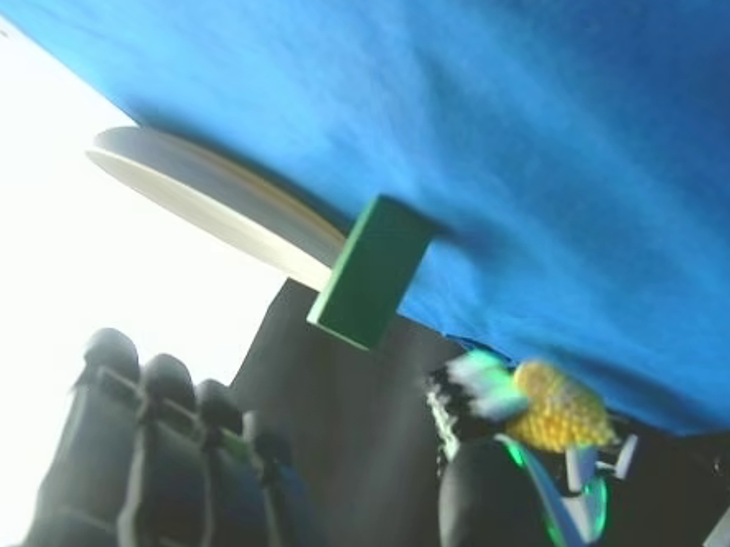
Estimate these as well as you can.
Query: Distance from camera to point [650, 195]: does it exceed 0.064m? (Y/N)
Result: Y
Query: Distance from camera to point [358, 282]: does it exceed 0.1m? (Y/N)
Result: Y
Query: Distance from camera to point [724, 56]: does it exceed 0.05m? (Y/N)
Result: Y
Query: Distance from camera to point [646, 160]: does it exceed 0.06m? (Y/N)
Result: Y
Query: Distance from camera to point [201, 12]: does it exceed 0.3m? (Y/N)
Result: N
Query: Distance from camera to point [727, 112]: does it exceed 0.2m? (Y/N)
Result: N
